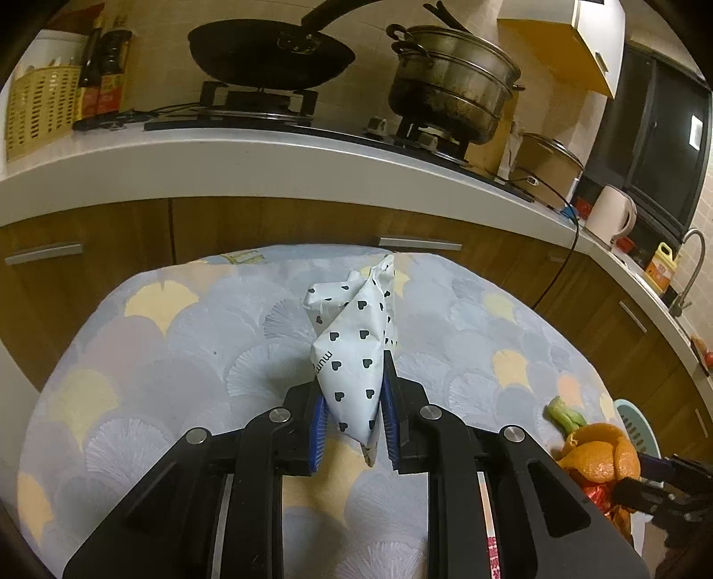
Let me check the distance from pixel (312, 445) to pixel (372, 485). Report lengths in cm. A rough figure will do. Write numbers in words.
Eight centimetres.

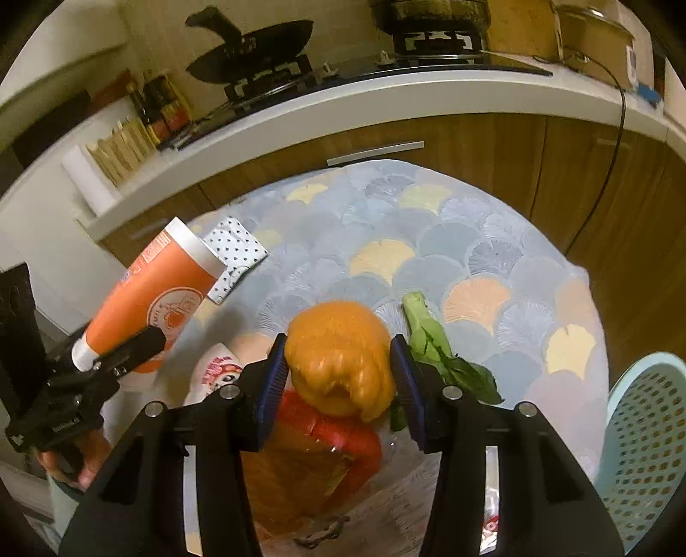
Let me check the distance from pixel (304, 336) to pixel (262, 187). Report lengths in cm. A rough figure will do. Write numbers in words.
Thirty-three centimetres.

